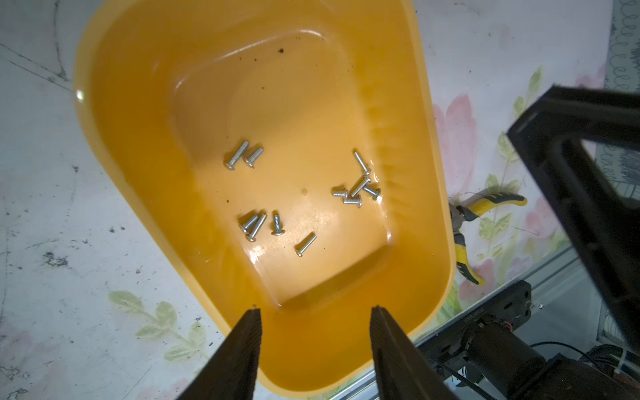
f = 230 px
Input: Where's the screw near (232,161) relative to the claw, left or right? Answer in a sentence.
Output: To bring the tool in line with the screw near (232,161), nudge it left.
Input: gripper pushed 2 inches where it points... still short of the screw near (232,161)?
Output: yes
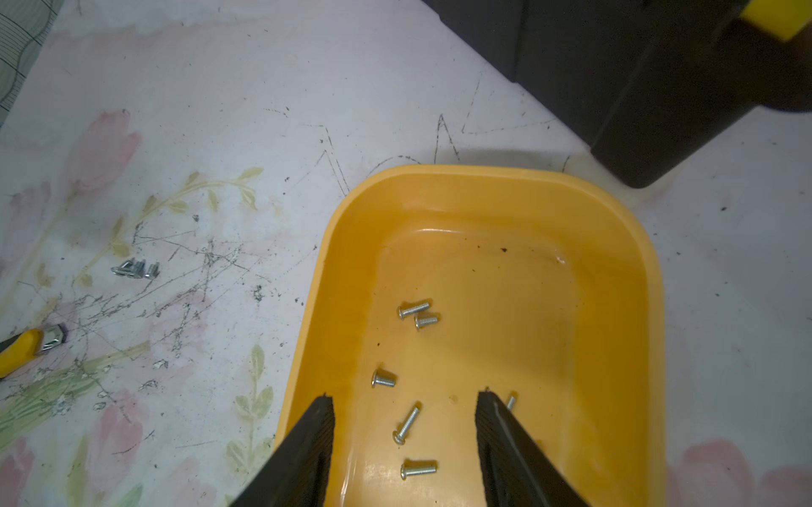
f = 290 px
Input: gripper pushed 1 inch where it points... still short of the screw near (399,435)?
Output: yes
